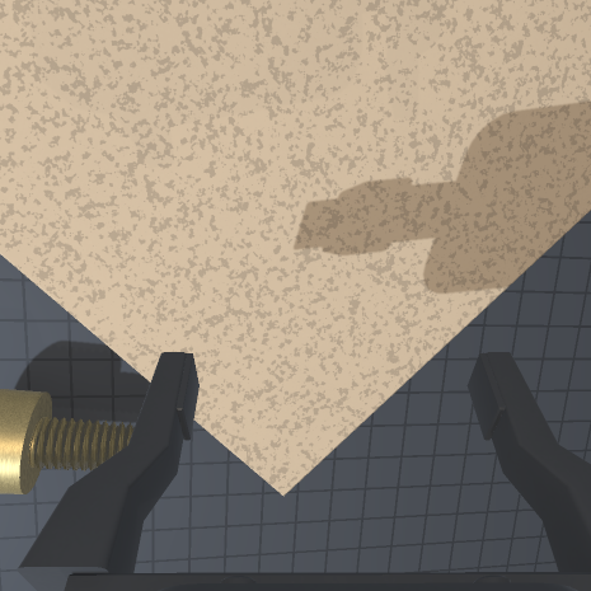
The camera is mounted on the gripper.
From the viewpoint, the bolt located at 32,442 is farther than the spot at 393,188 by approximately 3.2cm.
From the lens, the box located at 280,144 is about 15.0cm away.
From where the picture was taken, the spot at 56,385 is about 21.5cm away.
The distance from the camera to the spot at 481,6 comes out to 15.0cm.
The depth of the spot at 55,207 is 14.4cm.
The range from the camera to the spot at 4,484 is 18.3cm.
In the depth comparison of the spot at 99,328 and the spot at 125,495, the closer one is the spot at 125,495.
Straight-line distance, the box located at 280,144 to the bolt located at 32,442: 14.2cm.
